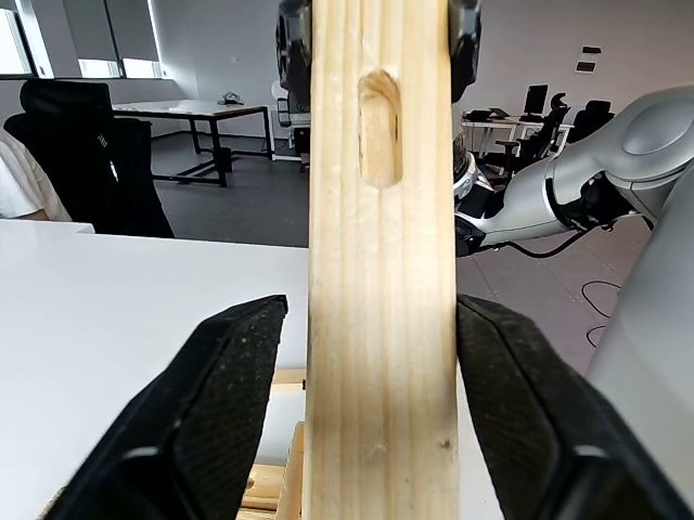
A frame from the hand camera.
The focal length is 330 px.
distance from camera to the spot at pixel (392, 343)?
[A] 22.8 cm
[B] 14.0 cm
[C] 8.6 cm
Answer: [C] 8.6 cm
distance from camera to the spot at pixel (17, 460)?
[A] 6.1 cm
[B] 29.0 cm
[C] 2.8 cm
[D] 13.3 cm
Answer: [B] 29.0 cm
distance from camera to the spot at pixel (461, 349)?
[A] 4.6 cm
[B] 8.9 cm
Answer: [B] 8.9 cm
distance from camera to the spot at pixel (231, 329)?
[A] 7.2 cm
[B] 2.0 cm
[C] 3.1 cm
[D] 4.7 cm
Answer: [A] 7.2 cm
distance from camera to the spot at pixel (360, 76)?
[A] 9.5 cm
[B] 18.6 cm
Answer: [A] 9.5 cm
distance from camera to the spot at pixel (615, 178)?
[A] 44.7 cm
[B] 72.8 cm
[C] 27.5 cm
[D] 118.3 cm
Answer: [C] 27.5 cm
